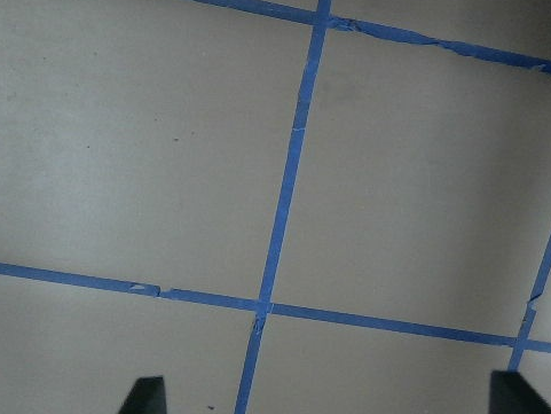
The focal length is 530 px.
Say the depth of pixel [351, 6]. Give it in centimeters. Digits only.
40.1
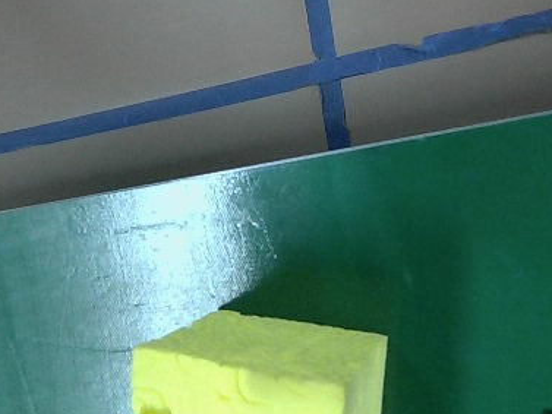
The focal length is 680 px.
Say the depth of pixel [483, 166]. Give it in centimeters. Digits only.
21.3
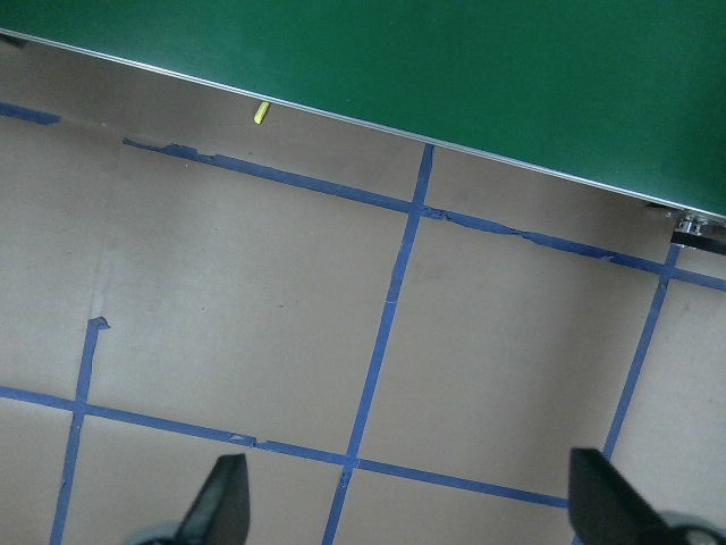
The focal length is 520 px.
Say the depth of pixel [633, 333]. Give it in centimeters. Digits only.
48.8
